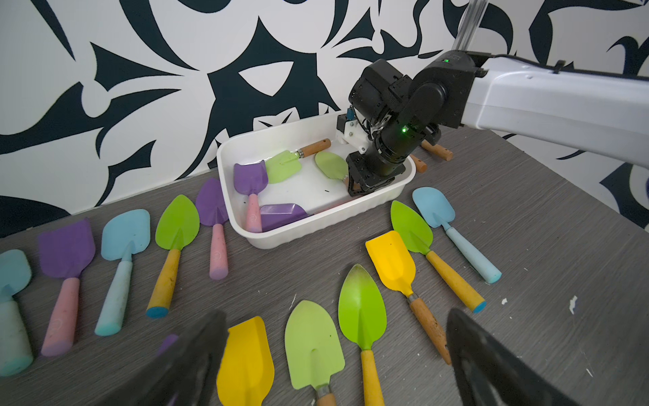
Which horizontal and vertical shift centers the end effector on the green indicator light at <404, 130> (centimetres)?
9.7 centimetres to the right / 2.4 centimetres up.
What lateral offset separates the white plastic storage box at <316, 225> from the gripper's fingertips (centimetres)?
2.4 centimetres to the left.
The green indicator light at <404, 130>: still ahead of the fingertips after they advance 16 centimetres in the direction they face?
Yes.
Does the TCP fall short of the white plastic storage box at <316, 225> after 10 centimetres along its heading?
Yes.
